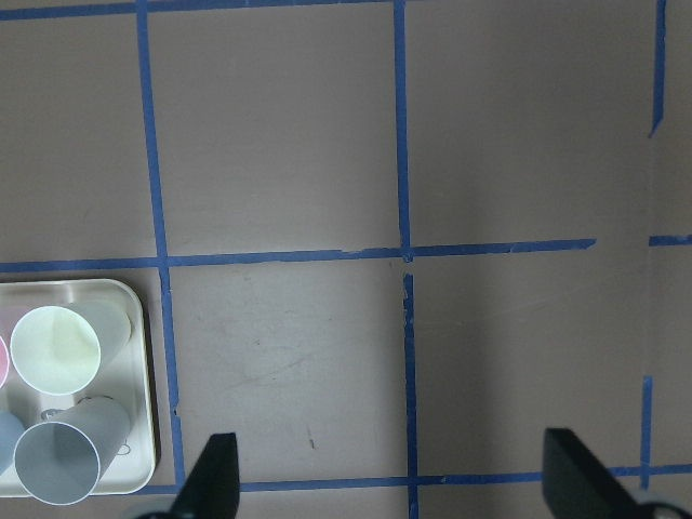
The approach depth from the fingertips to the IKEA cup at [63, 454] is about 28 cm.
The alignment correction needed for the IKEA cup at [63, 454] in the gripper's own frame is 28 cm to the left and 15 cm down.
